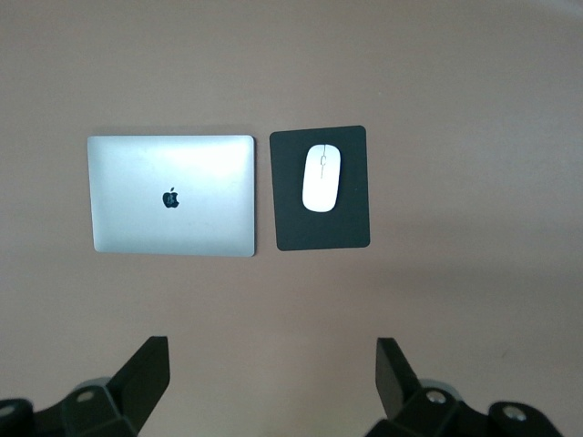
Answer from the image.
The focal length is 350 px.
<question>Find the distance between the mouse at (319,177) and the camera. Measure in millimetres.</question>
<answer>Depth: 590 millimetres.</answer>
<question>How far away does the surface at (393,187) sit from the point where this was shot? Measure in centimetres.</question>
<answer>Maybe 60 centimetres.</answer>
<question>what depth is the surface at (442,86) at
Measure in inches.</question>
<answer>Its depth is about 23 inches.</answer>
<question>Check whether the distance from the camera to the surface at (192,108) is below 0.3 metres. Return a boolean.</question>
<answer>False</answer>
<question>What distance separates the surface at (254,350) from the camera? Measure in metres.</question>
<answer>0.66 metres.</answer>
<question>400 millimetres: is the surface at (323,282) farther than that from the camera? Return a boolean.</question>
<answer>True</answer>
